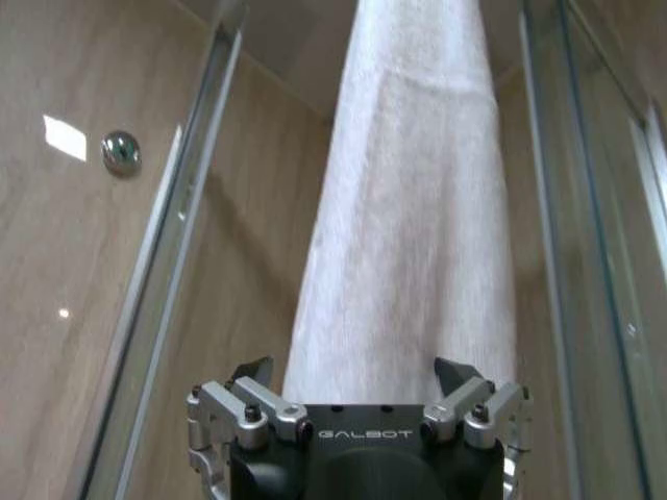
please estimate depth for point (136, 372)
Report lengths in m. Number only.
0.482

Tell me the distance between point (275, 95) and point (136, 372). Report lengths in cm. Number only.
89.0

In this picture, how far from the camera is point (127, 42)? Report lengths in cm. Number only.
97.7

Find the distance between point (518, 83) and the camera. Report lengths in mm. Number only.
1109

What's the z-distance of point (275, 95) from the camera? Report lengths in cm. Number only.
118.5

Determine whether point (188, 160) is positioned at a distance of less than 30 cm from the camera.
No.

